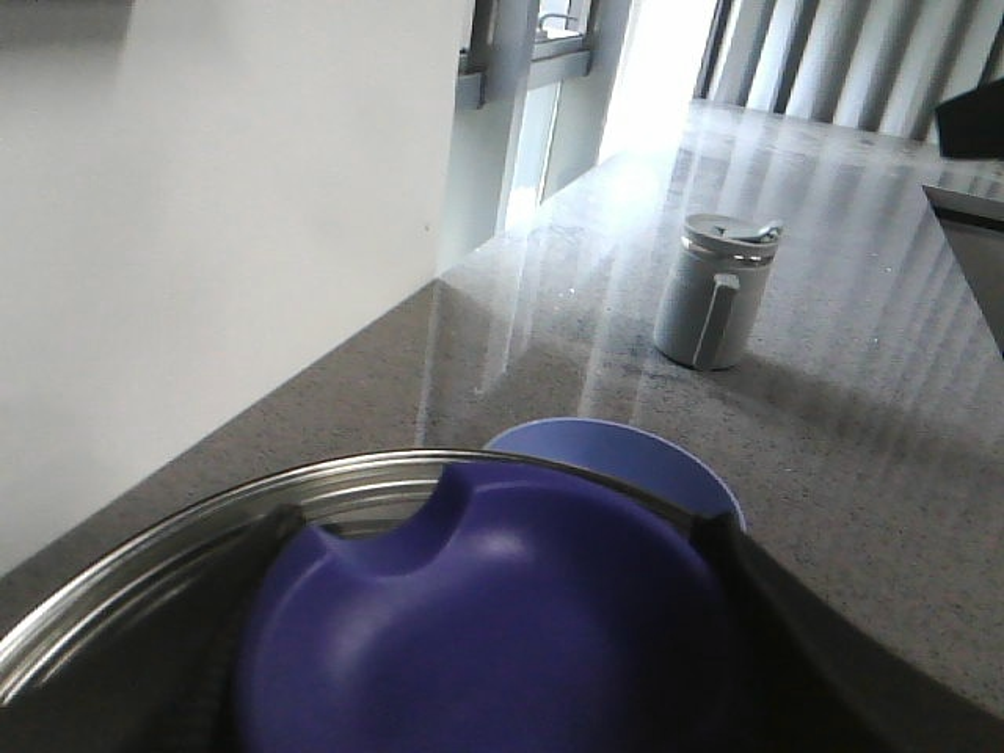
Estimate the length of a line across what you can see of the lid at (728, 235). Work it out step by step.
Physical size ≈ 7.9 cm
Edges: (684, 231), (777, 240)
Size in the image = √((777 − 684)² + (240 − 231)²) = 93 px
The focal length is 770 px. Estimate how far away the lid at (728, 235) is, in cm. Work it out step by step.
Distance = focal length × physical size / size in the image = 770 × 7.9 / 93 = 65.4 cm
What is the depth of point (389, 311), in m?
0.699
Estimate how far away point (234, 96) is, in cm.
42.7
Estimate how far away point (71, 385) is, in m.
0.383
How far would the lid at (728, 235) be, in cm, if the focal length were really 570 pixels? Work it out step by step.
Distance = focal length × physical size / size in the image = 570 × 7.9 / 93 = 48.4 cm
